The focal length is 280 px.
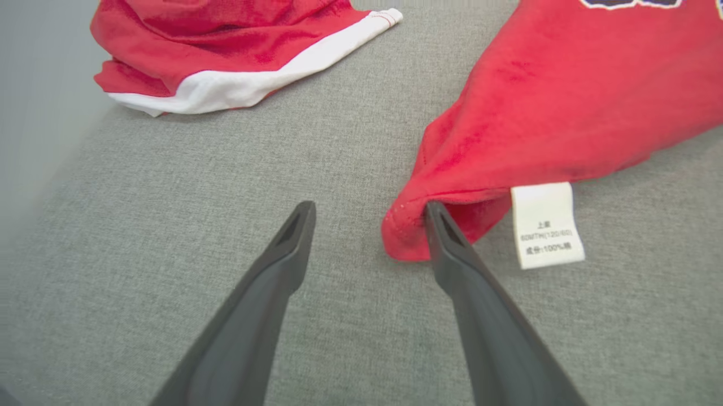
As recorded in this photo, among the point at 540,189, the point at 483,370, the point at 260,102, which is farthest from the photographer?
the point at 260,102

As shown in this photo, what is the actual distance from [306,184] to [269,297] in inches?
3.75

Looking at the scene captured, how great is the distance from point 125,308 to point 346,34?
0.232m

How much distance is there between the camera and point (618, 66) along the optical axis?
142 mm

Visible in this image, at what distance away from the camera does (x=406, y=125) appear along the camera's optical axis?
175 millimetres

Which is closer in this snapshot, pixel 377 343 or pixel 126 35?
pixel 377 343

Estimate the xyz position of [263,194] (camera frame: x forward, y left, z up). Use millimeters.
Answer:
(158, 56, 0)

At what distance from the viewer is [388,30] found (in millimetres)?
232

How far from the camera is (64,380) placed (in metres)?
0.125

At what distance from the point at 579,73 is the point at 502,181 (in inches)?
3.54

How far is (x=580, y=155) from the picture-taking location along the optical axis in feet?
0.378

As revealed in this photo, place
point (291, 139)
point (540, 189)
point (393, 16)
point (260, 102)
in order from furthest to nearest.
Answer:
point (393, 16) → point (260, 102) → point (291, 139) → point (540, 189)

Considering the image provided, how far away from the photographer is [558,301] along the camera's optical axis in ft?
0.406

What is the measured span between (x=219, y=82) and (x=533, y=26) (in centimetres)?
19.4

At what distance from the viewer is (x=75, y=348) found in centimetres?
13.0

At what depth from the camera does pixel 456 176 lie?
0.116m

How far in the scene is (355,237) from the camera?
0.469 feet

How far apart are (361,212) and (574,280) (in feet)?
0.352

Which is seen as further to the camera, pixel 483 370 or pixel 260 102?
pixel 260 102

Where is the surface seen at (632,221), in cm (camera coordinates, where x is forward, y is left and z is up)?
(13.6, -14.1, -1.4)

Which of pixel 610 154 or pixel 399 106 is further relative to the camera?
pixel 399 106

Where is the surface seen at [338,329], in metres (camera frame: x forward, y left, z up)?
(0.126, 0.010, -0.062)

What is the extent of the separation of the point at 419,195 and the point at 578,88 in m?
0.108
